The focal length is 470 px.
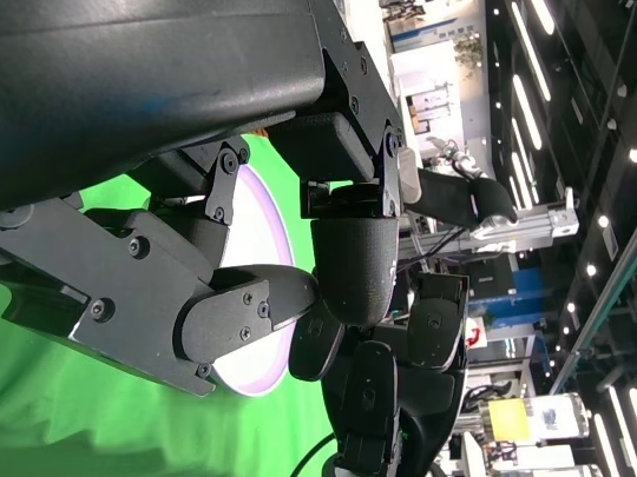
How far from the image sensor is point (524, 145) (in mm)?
5735

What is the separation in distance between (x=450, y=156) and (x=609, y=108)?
3212 millimetres

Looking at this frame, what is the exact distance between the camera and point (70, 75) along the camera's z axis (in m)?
0.048

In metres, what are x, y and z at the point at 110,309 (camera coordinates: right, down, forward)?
(-0.034, 0.012, 0.077)

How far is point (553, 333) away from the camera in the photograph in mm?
5774

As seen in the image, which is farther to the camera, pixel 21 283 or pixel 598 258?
pixel 598 258

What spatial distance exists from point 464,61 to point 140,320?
6.224 meters

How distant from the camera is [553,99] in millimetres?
5300

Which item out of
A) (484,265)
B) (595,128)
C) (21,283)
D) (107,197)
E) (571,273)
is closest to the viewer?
(21,283)

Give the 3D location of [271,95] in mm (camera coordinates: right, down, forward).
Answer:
(-7, -22, 71)

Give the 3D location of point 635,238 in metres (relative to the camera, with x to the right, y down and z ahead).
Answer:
(3.265, 0.001, 4.598)

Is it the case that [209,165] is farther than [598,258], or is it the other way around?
[598,258]

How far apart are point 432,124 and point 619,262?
2691mm

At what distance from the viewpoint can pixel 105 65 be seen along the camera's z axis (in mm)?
51

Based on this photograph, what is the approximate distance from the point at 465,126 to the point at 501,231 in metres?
3.750

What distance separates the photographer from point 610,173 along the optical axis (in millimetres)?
4821

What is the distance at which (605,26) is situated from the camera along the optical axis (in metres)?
4.234

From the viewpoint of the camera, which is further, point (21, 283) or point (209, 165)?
point (209, 165)

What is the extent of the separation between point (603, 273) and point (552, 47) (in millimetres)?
2787

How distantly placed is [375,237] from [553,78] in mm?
6076

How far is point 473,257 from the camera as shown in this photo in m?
2.915

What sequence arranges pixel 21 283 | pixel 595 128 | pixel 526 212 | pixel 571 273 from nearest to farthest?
pixel 21 283
pixel 526 212
pixel 595 128
pixel 571 273

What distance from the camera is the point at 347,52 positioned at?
0.345 feet
